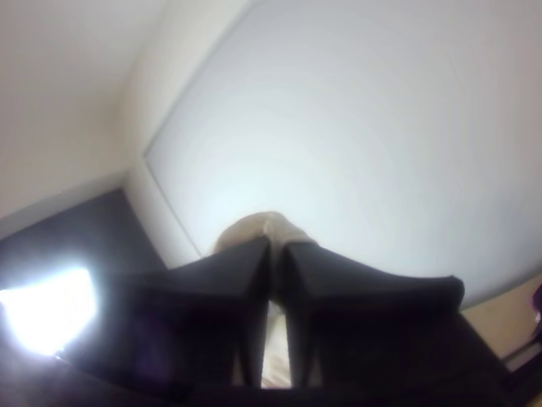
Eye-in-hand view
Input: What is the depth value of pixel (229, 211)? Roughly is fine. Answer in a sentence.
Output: From where the picture was taken, pixel (229, 211) is about 115 centimetres away.
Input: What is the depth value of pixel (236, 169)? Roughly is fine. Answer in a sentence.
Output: From where the picture was taken, pixel (236, 169) is about 102 centimetres away.
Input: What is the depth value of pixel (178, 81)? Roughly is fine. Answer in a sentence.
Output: From where the picture was taken, pixel (178, 81) is about 101 centimetres away.
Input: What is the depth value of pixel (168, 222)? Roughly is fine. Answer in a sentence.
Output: From where the picture was taken, pixel (168, 222) is about 150 centimetres away.
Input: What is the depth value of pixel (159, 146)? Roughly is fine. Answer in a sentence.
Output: From where the picture was taken, pixel (159, 146) is about 127 centimetres away.
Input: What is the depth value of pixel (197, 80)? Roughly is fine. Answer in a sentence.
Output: From where the picture was taken, pixel (197, 80) is about 96 centimetres away.
